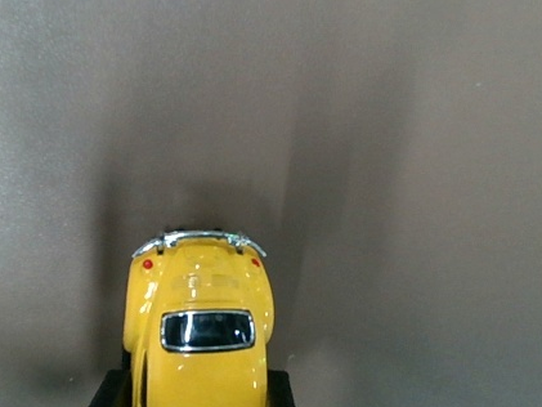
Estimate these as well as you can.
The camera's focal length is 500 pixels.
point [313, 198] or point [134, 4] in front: point [134, 4]
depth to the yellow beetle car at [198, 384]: 13.3 centimetres
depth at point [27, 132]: 14.0 centimetres
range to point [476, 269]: 19.7 centimetres
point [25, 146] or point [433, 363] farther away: point [433, 363]
